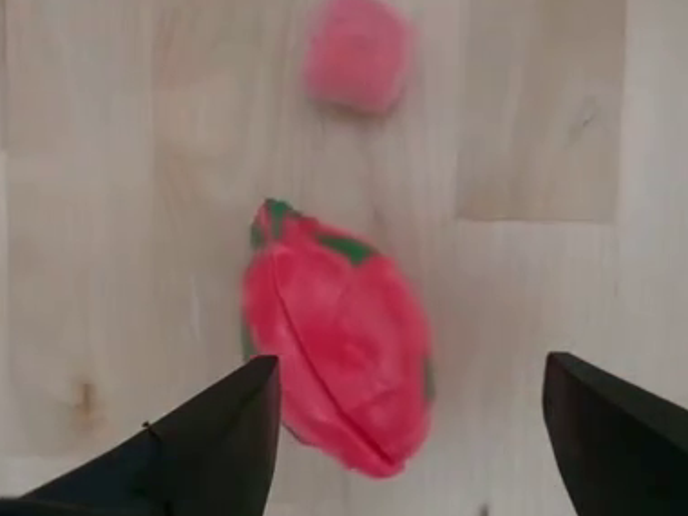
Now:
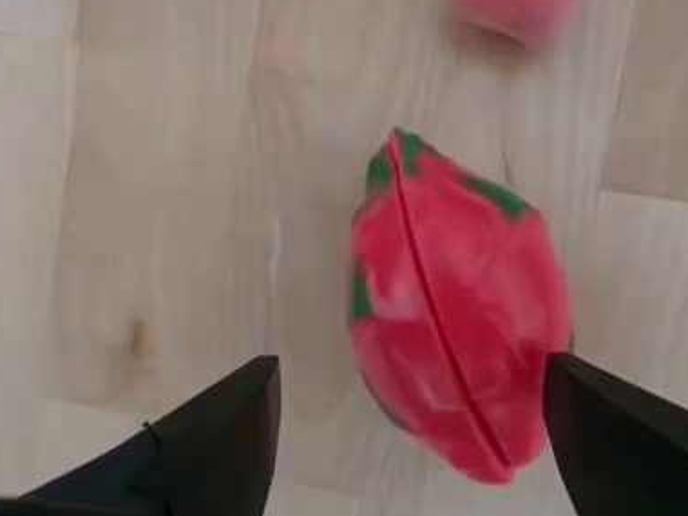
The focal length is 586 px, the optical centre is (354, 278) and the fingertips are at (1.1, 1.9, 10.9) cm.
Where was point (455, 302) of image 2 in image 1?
[319, 339]
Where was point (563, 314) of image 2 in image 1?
[416, 335]
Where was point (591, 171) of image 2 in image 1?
[446, 206]
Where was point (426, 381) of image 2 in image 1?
[310, 401]
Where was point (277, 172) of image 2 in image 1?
[187, 240]
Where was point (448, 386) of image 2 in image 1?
[325, 404]
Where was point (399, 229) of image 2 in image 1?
[270, 285]
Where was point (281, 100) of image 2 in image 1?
[183, 178]
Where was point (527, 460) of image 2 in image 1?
[408, 455]
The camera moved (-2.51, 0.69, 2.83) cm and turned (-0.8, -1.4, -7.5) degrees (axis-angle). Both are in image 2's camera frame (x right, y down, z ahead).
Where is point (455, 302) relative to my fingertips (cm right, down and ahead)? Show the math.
In image 1: (319, 339)
Lens distortion: small
With the camera's turn undone = (319, 339) rotated by (0.8, 1.4, 7.5) degrees = (326, 327)
Shift in x = 326 - 455 = -129 px
Pixels from centre = 326 - 354 = -28 px
Depth = (focal length * move right - pixels from centre * move ahead) / shift = (586 * (-2.51) - (-28) * 2.83) / (-129) = (-1470.86 - (-79.24)) / (-129) = -1391.62 / (-129) = 10.8 cm
Right of the camera = (x - centre x) * depth / focal length = (455 - 354) * 10.8 / 586 = 1.9 cm
Down from the camera = (y - centre y) * depth / focal length = (302 - 278) * 10.8 / 586 = 0.4 cm
From the fingertips = (right, down, depth) - fingertips = (1.9, 0.4, 10.8) - (1.1, 1.9, 10.9) = (0.8, -1.5, -0.1) cm
Between the fingers? maybe
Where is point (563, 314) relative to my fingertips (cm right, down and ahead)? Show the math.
In image 1: (416, 335)
Lens distortion: small
With the camera's turn undone = (416, 335) rotated by (0.8, 1.4, 7.5) degrees = (423, 335)
Shift in x = 423 - 563 = -140 px
Pixels from centre = 423 - 354 = 69 px
Depth = (focal length * move right - pixels from centre * move ahead) / shift = (586 * (-2.51) - 69 * 2.83) / (-140) = (-1470.86 - 195.27) / (-140) = -1666.13 / (-140) = 11.9 cm
Right of the camera = (x - centre x) * depth / focal length = (563 - 354) * 11.9 / 586 = 4.2 cm
Down from the camera = (y - centre y) * depth / focal length = (314 - 278) * 11.9 / 586 = 0.7 cm
From the fingertips = (right, down, depth) - fingertips = (4.2, 0.7, 11.9) - (1.1, 1.9, 10.9) = (3.1, -1.2, 1.0) cm
Between the fingers? maybe
